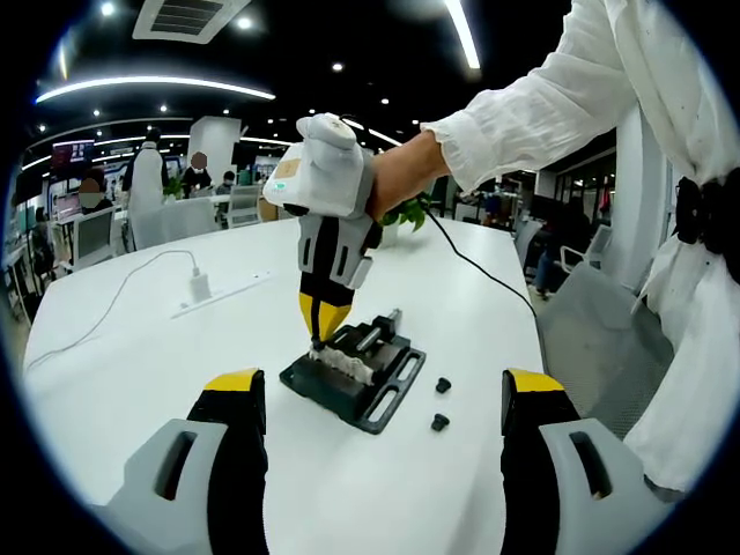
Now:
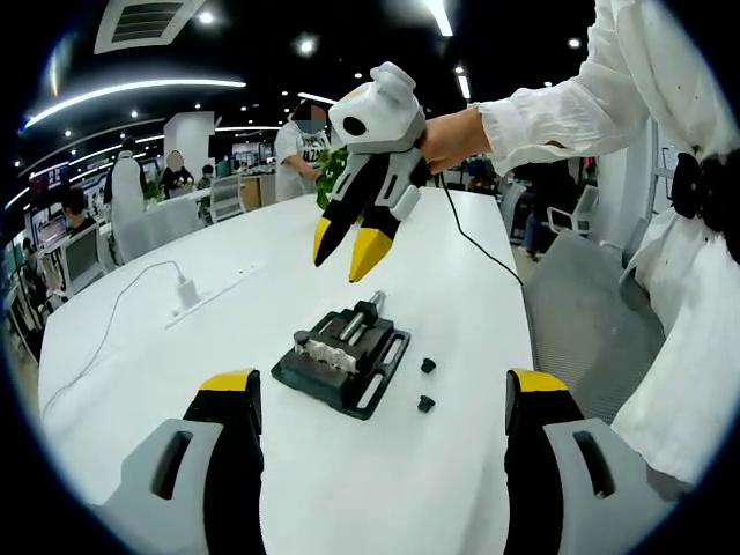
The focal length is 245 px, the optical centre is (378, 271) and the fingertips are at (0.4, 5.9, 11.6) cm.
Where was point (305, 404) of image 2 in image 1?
[315, 412]
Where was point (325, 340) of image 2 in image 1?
[342, 349]
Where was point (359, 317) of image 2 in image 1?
[376, 331]
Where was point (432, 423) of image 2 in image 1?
[445, 441]
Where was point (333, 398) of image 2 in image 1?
[345, 409]
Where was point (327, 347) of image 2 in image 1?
[344, 356]
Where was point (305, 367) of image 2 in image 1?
[318, 374]
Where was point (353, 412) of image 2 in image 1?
[364, 425]
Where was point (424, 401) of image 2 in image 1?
[439, 420]
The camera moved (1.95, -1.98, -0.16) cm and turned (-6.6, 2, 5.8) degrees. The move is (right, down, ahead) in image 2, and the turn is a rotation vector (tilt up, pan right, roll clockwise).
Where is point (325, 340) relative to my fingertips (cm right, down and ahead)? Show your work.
Match in image 1: (342, 349)
Lens distortion: small
With the camera's turn undone = (342, 349) rotated by (6.6, -2, -5.8) degrees = (341, 323)
Parallax in y = 323 - 340 = -17 px
Pixels from centre = 323 - 271 = 52 px
Depth = (focal length * move down - pixels from centre * move ahead) / parallax = (245 * (-1.98) - 52 * (-0.16)) / (-17) = (-485.1 - (-8.32)) / (-17) = -476.78 / (-17) = 28.0 cm
Right of the camera: about -6.3 cm
Down from the camera: about 8.3 cm
From the fingertips = (right, down, depth) - fingertips = (-6.3, 8.3, 28.0) - (0.4, 5.9, 11.6) = (-6.7, 2.4, 16.4) cm
Would closing now pinch that exact spot? no
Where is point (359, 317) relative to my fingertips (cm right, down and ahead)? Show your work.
Match in image 1: (376, 331)
Lens distortion: too large to triangulate
Depth by eye: about 32.7 cm
Right of the camera: about -2.6 cm
Down from the camera: about 6.3 cm
From the fingertips = (right, down, depth) - fingertips = (-2.6, 6.3, 32.7) - (0.4, 5.9, 11.6) = (-3.0, 0.4, 21.1) cm
Would closing now pinch that exact spot? no
